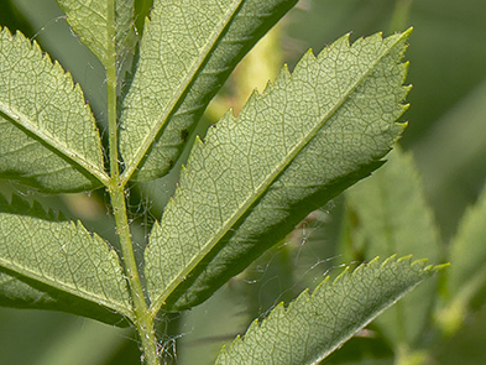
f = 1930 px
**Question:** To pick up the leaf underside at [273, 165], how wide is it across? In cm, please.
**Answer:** 0.9

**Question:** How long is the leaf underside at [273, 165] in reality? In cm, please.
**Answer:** 2.5

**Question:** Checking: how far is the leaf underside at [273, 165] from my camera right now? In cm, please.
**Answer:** 13.6

